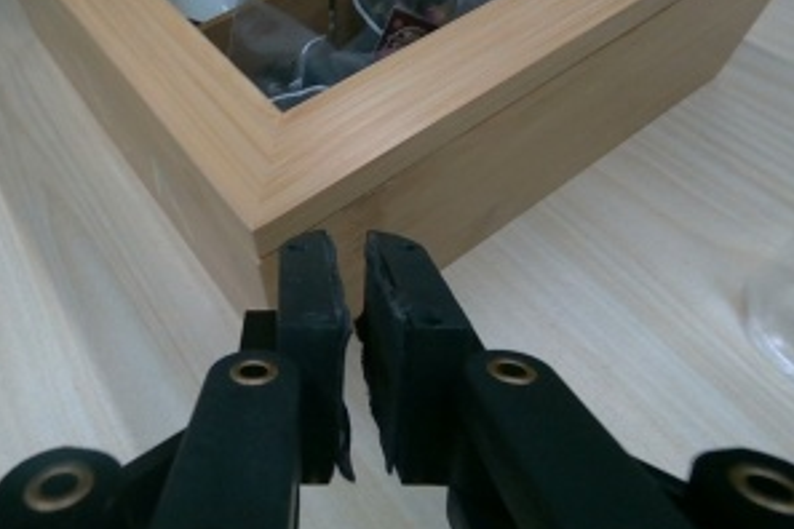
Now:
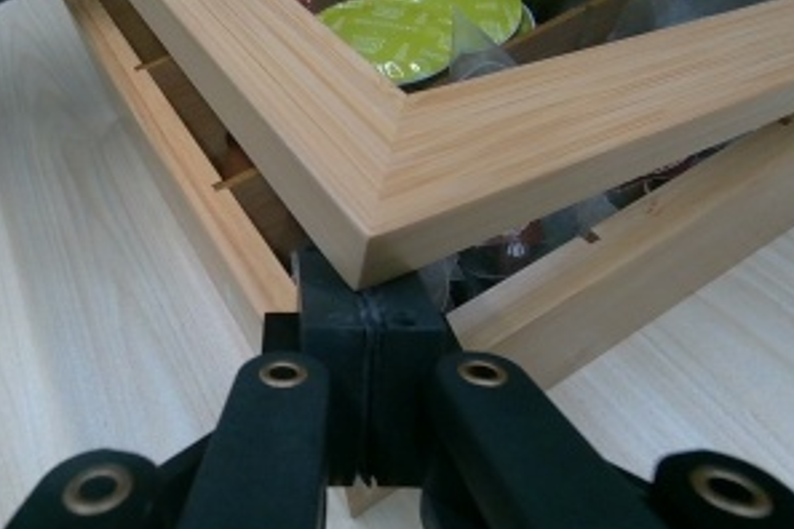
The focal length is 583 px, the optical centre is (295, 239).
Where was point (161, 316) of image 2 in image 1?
[93, 217]
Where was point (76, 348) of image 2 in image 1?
[7, 253]
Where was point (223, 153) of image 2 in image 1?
hidden
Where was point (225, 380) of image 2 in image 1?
[160, 270]
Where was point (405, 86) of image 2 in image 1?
out of view
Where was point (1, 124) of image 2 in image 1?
out of view
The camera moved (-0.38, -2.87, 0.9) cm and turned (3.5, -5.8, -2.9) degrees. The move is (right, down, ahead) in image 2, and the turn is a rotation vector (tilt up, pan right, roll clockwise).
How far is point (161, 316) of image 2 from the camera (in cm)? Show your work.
Match in image 1: (93, 217)
Lens distortion: small
Without the rotation = (93, 217) rotated by (-3.5, 5.8, 2.9) degrees = (158, 244)
Shift in y = 244 - 316 = -72 px
Pixels from centre = 244 - 239 = 5 px
Depth = (focal length * move down - pixels from centre * move ahead) / shift = (583 * (-2.87) - 5 * 0.9) / (-72) = (-1673.21 - 4.5) / (-72) = -1677.71 / (-72) = 23.3 cm
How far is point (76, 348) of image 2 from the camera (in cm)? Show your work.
Match in image 1: (7, 253)
Lens distortion: small
Without the rotation = (7, 253) rotated by (-3.5, 5.8, 2.9) degrees = (75, 275)
Shift in y = 275 - 348 = -73 px
Pixels from centre = 275 - 239 = 36 px
Depth = (focal length * move down - pixels from centre * move ahead) / shift = (583 * (-2.87) - 36 * 0.9) / (-73) = (-1673.21 - 32.4) / (-73) = -1705.61 / (-73) = 23.4 cm
